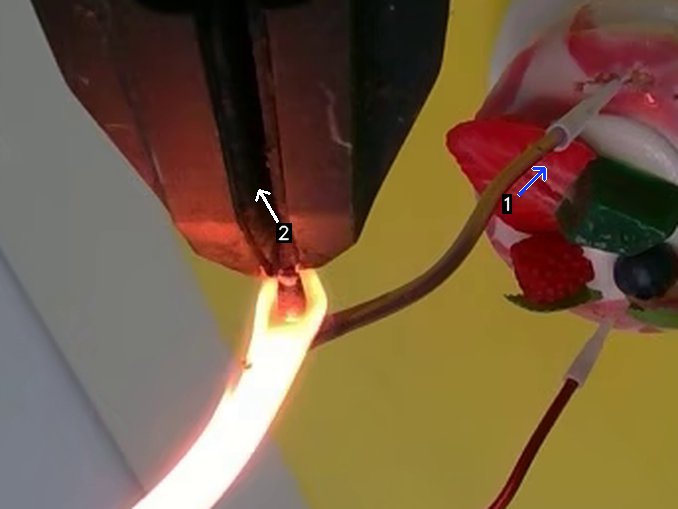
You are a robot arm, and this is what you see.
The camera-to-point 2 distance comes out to 7.9 cm.
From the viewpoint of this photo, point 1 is 17.6 cm away.
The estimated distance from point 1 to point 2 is 11.1 cm.
